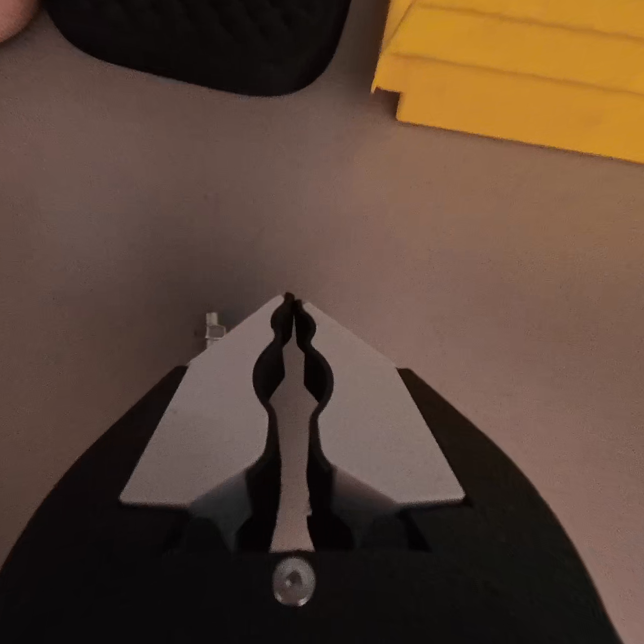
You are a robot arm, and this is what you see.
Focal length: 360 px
Could you estimate how far the spot at 294,94 is from the camera (cm)?
The depth is 22.8 cm.
If you measured straight from the spot at 527,395 to the spot at 563,24 with a ruler, what would you get (cm)?
16.6 cm or so.
In terms of depth, which comes first from the camera: the spot at 352,521 or the spot at 527,395?
The spot at 352,521, I think.
Depth estimate for the spot at 98,181, please. In cm, please.
Its depth is about 21.2 cm.
Can you tell how much farther the camera is from the spot at 338,232 than from the spot at 563,24 (cm)?
That's about 6.6 cm.
What's the depth to the spot at 558,1 (cm)?
Maybe 14.0 cm.
